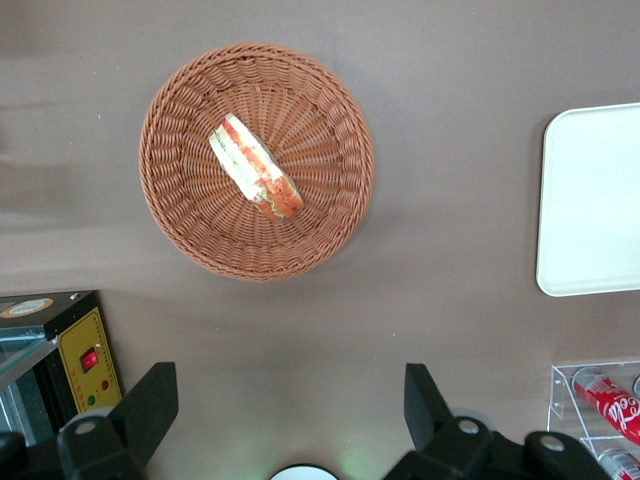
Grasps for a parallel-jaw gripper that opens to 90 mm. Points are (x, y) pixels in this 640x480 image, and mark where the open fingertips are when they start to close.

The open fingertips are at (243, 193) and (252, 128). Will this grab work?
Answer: No

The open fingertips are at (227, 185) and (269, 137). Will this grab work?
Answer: Yes

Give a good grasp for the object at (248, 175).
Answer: [[232, 190], [276, 146]]

